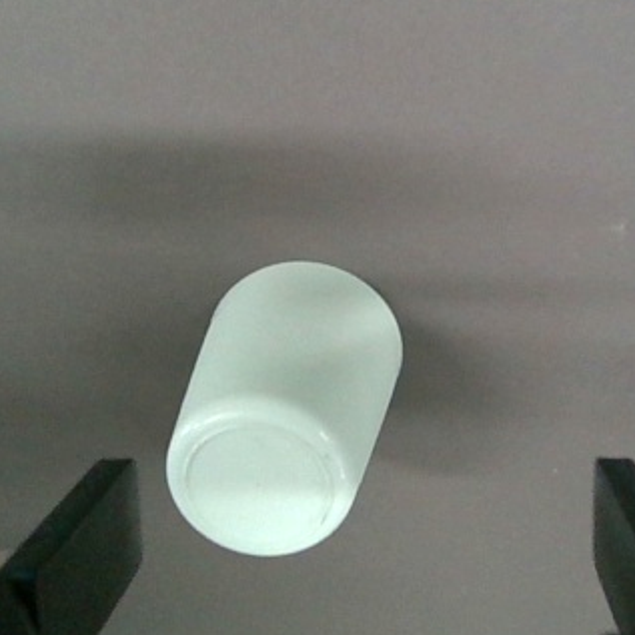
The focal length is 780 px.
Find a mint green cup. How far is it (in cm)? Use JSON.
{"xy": [285, 409], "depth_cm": 20.4}
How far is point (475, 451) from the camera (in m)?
0.311
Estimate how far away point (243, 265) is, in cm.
29.0
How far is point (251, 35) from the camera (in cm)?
26.3
